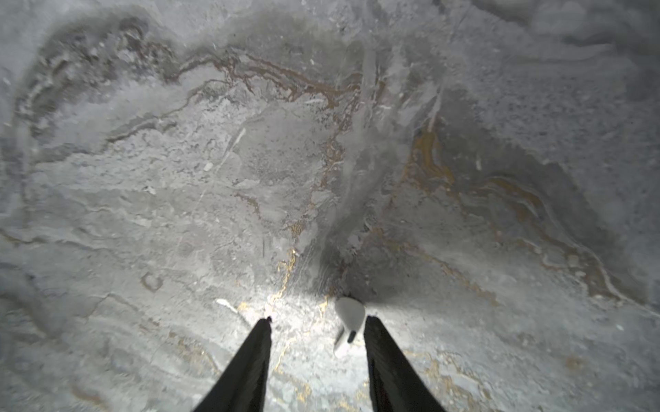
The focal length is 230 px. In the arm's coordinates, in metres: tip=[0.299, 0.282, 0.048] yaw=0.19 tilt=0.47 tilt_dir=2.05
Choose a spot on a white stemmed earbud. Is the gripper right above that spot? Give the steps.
White stemmed earbud: at (349, 313)
Spot straight below the gripper: (325, 292)
Gap right in the image ≈ 0.014 m
Gap up in the image ≈ -0.008 m
Image right, in the arm's axes = (cos(yaw), sin(yaw)) = (cos(0.19), sin(0.19)) = (0.982, 0.189)
Image up, in the arm's axes = (-sin(yaw), cos(yaw)) = (-0.189, 0.982)
Move = gap right × image right + gap up × image up = 0.014 × (0.982, 0.189) + (-0.008) × (-0.189, 0.982) = (0.015, -0.005) m
Target = tip + move = (0.299, 0.282) + (0.015, -0.005) = (0.314, 0.277) m
Distance to move = √(0.015² + (-0.005)²) = 0.016 m
Lined up (within 0.02 m)? 0.016 < 0.02, so yes
